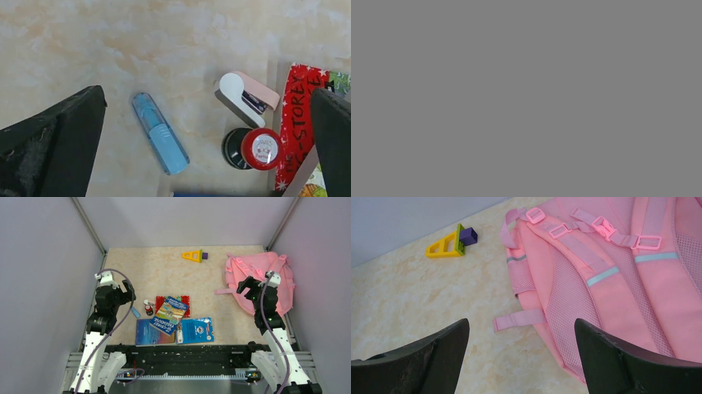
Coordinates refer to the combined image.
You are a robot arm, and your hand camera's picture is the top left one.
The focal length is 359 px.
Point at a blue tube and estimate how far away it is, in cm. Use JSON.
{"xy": [160, 132], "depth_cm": 34.5}
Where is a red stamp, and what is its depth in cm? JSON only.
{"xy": [260, 148], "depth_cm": 29.8}
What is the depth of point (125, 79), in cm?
36.7
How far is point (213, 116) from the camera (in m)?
0.374
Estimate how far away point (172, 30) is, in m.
0.390
